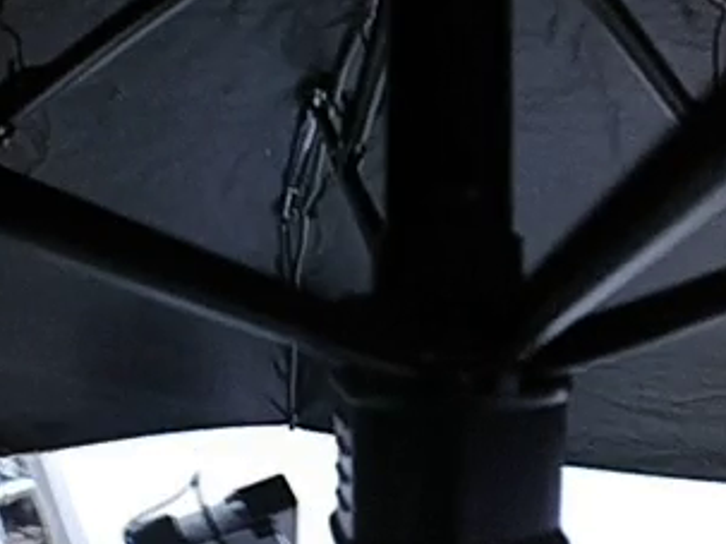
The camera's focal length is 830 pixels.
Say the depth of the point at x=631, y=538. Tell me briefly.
I'd estimate 28.4 inches.
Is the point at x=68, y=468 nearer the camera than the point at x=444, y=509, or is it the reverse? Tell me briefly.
It looks like the point at x=444, y=509 is nearer.
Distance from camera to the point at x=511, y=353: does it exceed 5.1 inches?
No.
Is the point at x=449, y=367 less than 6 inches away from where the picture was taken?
Yes.
